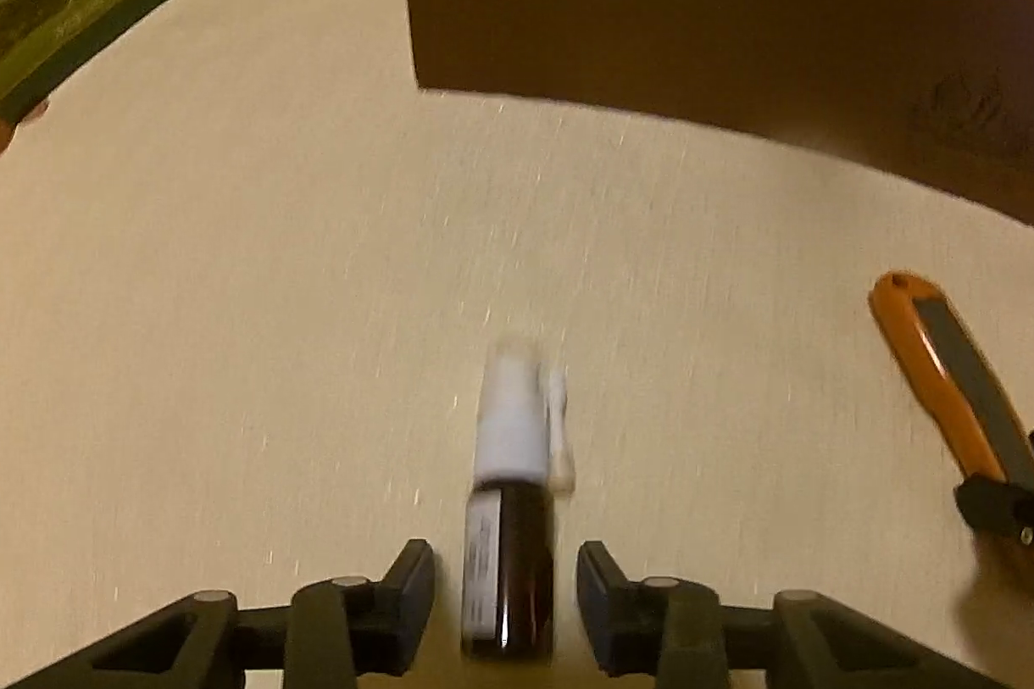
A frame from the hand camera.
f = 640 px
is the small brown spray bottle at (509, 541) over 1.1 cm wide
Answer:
yes
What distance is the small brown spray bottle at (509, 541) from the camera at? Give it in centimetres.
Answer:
Roughly 16.2 cm from the viewpoint.
